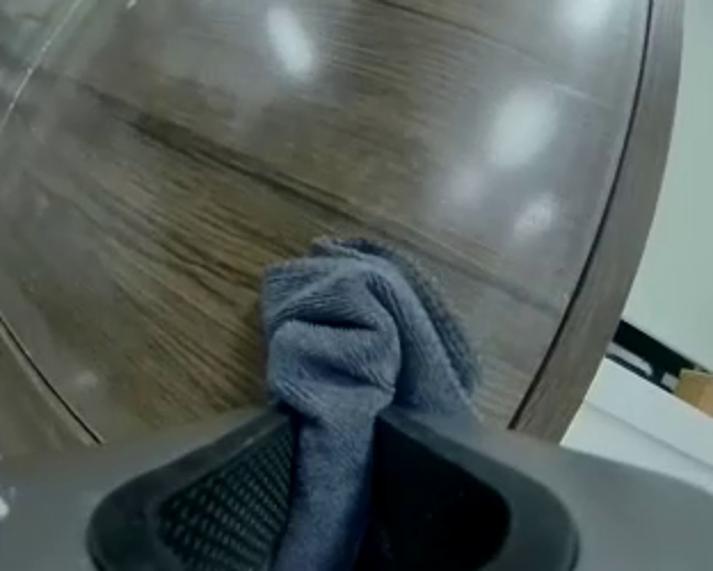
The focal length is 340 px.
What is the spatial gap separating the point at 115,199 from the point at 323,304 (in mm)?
114

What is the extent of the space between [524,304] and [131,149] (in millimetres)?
180

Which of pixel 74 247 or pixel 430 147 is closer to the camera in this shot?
pixel 430 147

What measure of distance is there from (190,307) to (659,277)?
0.181 metres

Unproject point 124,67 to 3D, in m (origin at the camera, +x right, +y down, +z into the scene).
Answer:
(-0.129, -0.118, 0.143)

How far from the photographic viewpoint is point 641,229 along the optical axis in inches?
3.95

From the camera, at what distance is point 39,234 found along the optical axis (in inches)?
5.62

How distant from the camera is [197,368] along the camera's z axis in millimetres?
122

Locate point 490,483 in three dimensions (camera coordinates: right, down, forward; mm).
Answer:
(29, 43, 68)

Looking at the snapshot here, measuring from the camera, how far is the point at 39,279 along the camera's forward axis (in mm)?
140

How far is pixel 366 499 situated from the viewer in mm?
104

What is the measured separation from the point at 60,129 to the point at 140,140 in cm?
7.5

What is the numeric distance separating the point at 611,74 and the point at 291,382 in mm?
168

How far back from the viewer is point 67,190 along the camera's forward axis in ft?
0.465

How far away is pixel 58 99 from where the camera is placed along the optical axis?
0.151m

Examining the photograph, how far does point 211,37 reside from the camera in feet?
0.443

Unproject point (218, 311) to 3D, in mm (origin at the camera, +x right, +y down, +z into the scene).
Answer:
(-51, 11, 122)

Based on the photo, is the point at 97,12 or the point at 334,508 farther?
the point at 97,12

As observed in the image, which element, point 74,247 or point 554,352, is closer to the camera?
point 554,352

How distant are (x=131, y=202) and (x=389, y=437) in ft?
0.466

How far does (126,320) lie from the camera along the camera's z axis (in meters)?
0.129
